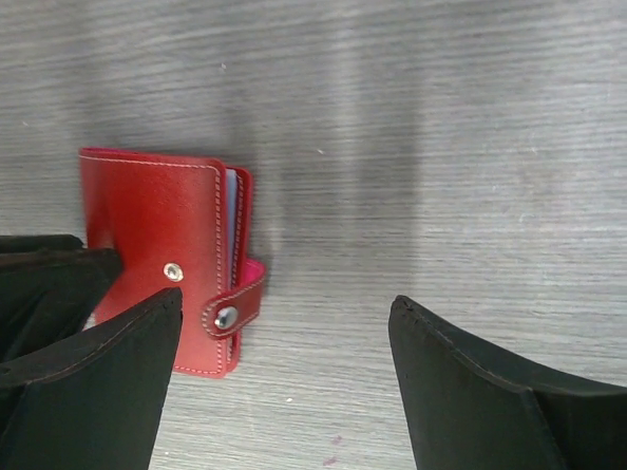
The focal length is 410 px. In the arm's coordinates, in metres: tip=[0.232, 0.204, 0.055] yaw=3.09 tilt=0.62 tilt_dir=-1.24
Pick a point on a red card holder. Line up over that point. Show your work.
Red card holder: pixel (156, 208)
Going straight down, the gripper lands at: (308, 266)
Error right in the image ≈ -0.061 m
Error up in the image ≈ 0.027 m
Image right, in the arm's axes = (cos(yaw), sin(yaw)) = (cos(3.09), sin(3.09)) = (-0.999, 0.052)
Image up, in the arm's axes = (-sin(yaw), cos(yaw)) = (-0.052, -0.999)
Move = error right * image right + error up * image up = -0.061 * (-0.999, 0.052) + 0.027 * (-0.052, -0.999) = (0.060, -0.030) m
Goal = tip + move = (0.232, 0.204) + (0.060, -0.030) = (0.292, 0.174) m
Length of the move = sqrt(0.060^2 + (-0.030)^2) = 0.067 m
Lined up to begin with (within 0.02 m)? 0.067 >= 0.02, so no
